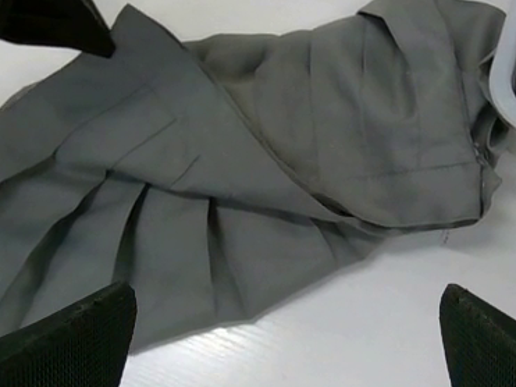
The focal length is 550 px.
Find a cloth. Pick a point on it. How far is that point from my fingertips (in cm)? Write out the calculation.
Where the fingertips would meet: at (285, 294), depth ≈ 14.9 cm
Cloth: at (213, 173), depth ≈ 39.7 cm
Ahead = object depth - fingertip depth = 39.7 - 14.9 = 24.8 cm
Right of the fingertips ≈ -6.2 cm
Down from the fingertips ≈ -5.6 cm
Total distance = √(ahead² + right² + down²) = √(24.8² + (-6.2)² + (-5.6)²) = 26.2 cm
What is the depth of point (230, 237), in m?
0.409
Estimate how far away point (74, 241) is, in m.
0.413
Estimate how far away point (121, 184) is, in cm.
42.9
